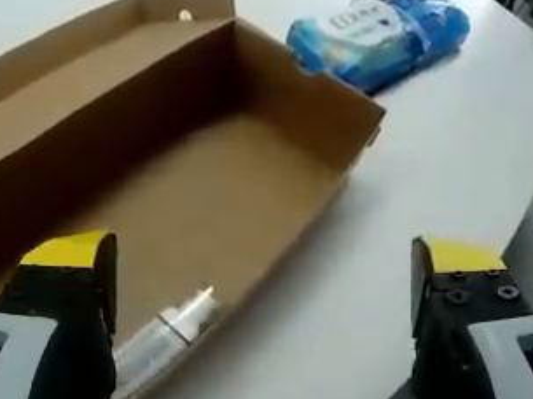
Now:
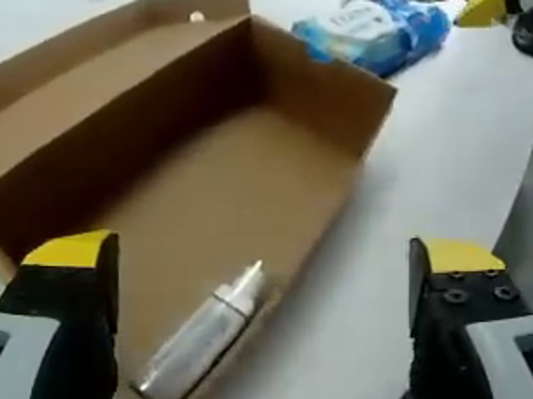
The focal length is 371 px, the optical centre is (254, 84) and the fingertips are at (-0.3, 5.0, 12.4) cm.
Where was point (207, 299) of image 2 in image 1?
[152, 321]
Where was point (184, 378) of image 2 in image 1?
[121, 392]
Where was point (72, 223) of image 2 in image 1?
[43, 229]
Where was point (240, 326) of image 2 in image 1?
[180, 349]
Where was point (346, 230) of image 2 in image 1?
[321, 246]
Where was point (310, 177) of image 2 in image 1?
[287, 192]
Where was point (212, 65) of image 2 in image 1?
[192, 71]
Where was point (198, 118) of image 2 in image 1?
[180, 124]
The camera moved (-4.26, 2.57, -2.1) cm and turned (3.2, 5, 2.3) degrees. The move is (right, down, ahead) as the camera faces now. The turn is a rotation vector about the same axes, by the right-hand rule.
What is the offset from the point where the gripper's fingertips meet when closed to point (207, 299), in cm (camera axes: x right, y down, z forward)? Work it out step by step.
Same point in image 1: (152, 321)
Lens distortion: too large to triangulate
Depth: about 19.8 cm
Right of the camera: about -2.9 cm
Down from the camera: about 13.2 cm
Offset = (right, down, depth) - fingertips = (-2.9, 13.2, 19.8) - (-0.3, 5.0, 12.4) = (-2.6, 8.2, 7.4) cm
Would the fingertips close on that exact spot? no
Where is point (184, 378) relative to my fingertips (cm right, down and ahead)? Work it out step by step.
Same point in image 1: (121, 392)
Lens distortion: too large to triangulate
Depth: about 15.5 cm
Right of the camera: about -3.9 cm
Down from the camera: about 16.3 cm
Offset = (right, down, depth) - fingertips = (-3.9, 16.3, 15.5) - (-0.3, 5.0, 12.4) = (-3.6, 11.3, 3.1) cm
Would the fingertips close on that exact spot? no
